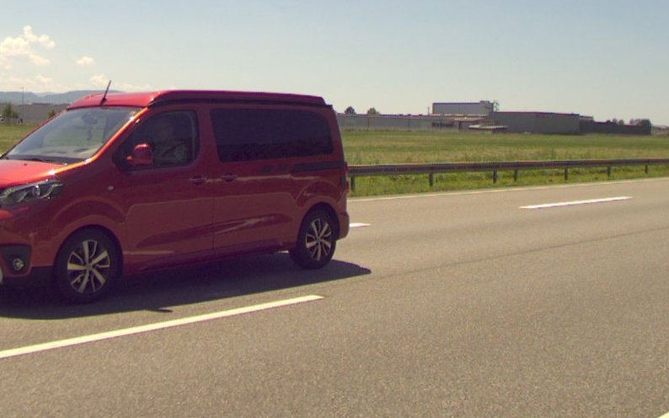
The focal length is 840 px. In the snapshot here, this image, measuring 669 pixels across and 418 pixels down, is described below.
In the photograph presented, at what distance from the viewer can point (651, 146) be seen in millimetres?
47827

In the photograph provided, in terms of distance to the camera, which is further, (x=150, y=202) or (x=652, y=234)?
(x=652, y=234)

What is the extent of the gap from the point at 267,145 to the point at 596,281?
144 inches

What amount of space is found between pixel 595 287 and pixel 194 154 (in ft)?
13.7

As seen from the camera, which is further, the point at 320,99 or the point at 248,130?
the point at 320,99

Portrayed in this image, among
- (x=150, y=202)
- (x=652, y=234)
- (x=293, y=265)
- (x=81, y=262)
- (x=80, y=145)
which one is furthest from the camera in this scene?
(x=652, y=234)

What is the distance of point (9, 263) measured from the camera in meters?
7.54

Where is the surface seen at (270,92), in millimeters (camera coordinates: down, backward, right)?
(-1257, -9372, -718)

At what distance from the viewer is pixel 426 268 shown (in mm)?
9911

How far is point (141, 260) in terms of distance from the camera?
7.79 metres

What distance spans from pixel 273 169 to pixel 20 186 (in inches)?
110

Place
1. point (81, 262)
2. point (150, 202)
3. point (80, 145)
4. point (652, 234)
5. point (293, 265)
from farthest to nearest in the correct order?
point (652, 234) > point (293, 265) > point (80, 145) > point (150, 202) > point (81, 262)

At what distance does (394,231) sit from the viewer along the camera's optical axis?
13614 millimetres

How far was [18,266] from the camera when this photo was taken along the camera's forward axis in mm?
7391

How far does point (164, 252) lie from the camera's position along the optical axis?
26.3 feet

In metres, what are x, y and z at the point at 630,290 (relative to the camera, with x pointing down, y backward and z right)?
(0.73, -8.99, 2.80)

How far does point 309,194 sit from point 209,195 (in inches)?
62.2

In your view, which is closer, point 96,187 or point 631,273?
point 96,187

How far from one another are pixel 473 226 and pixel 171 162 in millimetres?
7816

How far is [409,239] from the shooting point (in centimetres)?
1255

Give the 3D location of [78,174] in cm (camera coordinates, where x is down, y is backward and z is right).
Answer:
(-28, -736, -232)

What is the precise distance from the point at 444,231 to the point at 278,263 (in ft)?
14.8

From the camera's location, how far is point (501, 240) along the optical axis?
506 inches
